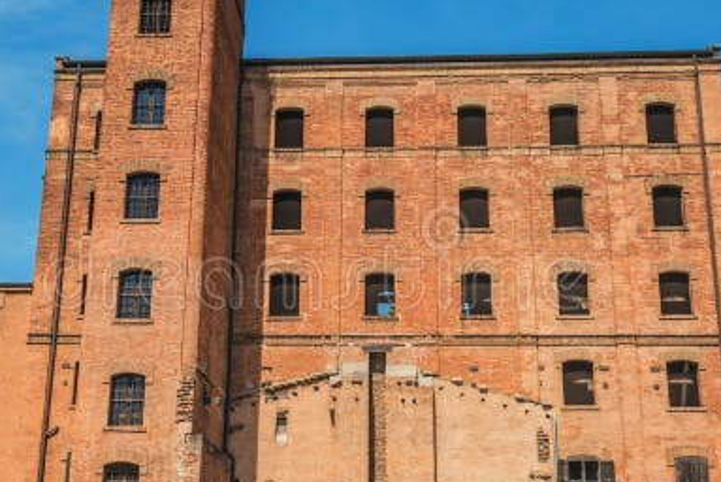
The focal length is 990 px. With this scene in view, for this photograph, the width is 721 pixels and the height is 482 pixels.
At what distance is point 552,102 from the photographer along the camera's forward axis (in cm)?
3318

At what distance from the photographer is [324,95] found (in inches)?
1321

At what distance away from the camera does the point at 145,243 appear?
89.5ft

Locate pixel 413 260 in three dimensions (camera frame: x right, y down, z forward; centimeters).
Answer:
(167, 63, 3179)

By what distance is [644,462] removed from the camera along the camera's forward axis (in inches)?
1149

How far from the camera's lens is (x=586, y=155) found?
32558 millimetres

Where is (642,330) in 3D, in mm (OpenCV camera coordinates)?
(8584, 2725, 30548)

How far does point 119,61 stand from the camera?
29035 millimetres

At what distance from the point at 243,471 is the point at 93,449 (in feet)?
16.9

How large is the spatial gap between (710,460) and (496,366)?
669cm

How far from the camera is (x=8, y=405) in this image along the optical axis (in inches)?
1189

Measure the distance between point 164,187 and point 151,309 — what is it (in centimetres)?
359

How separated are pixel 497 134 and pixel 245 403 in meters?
12.0

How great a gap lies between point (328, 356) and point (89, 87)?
12.2m

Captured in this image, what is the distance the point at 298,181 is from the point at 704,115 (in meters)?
13.3

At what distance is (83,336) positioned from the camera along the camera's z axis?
26387 millimetres

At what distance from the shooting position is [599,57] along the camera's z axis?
33.3 meters

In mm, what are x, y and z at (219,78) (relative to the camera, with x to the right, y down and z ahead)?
(-4346, -5002, 30498)
